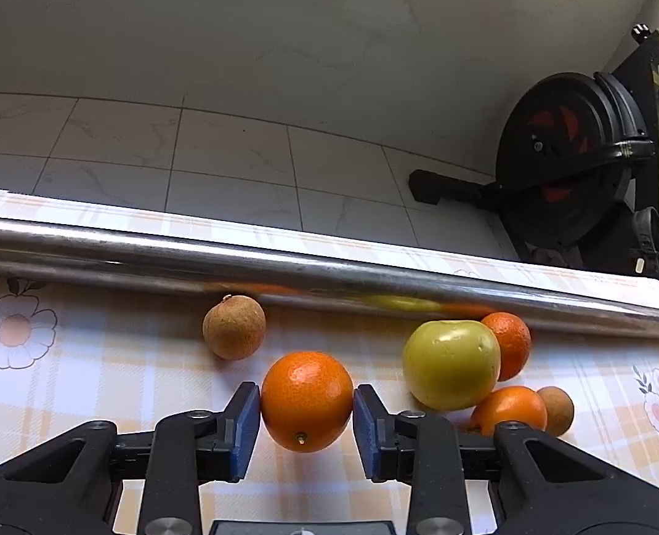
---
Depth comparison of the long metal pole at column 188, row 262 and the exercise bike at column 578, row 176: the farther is the exercise bike.
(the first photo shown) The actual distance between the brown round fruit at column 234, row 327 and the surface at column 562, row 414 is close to 18 cm.
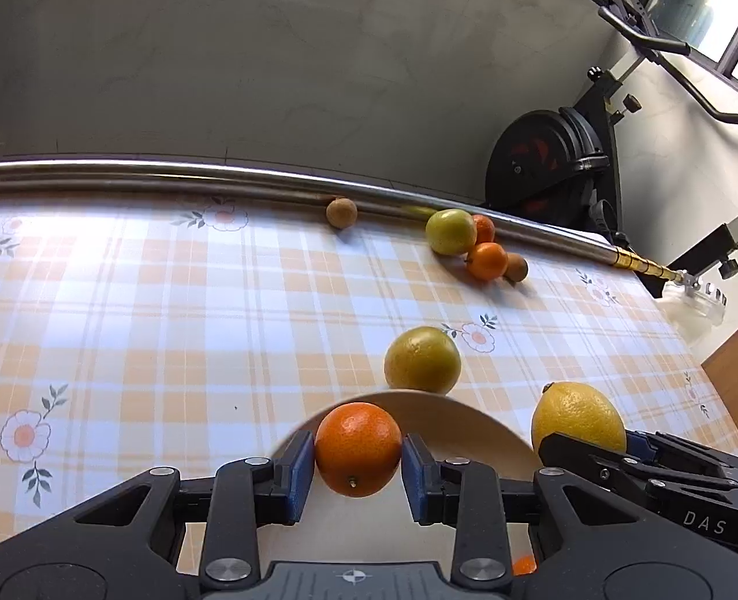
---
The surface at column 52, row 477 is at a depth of 16 cm.
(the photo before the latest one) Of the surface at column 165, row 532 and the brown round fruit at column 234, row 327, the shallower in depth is the surface at column 165, row 532.
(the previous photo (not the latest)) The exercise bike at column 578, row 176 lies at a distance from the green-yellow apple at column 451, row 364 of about 97 cm.
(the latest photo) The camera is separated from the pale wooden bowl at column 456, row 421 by 24 cm.
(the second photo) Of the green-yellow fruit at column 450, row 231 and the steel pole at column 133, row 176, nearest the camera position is the steel pole.
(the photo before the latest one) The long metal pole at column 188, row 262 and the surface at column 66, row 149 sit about 96 cm from each other.
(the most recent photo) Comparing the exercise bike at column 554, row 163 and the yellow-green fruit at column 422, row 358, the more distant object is the exercise bike.
